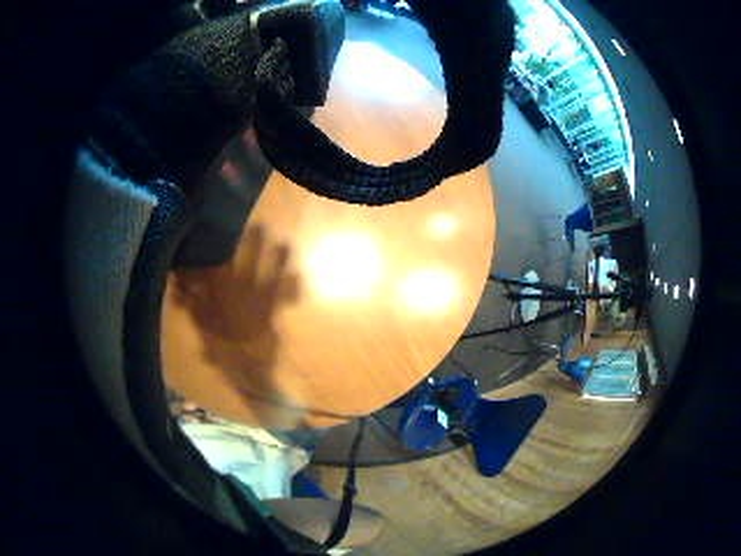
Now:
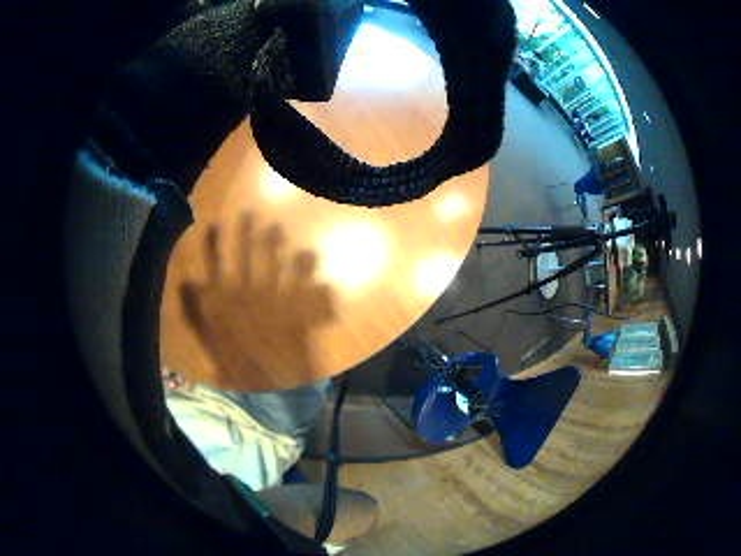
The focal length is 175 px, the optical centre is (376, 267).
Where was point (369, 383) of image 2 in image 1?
hidden
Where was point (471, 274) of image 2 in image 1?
hidden
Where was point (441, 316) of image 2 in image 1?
hidden
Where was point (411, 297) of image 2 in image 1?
[422, 362]
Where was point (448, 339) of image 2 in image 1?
hidden
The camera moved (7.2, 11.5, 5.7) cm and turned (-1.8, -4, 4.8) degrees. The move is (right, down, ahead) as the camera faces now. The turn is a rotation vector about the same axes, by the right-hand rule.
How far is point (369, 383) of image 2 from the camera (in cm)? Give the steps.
In image 1: hidden, so can't triangulate
Depth by eye: about 89.0 cm
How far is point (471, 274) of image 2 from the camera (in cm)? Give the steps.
In image 1: hidden, so can't triangulate
Depth by eye: about 104.3 cm
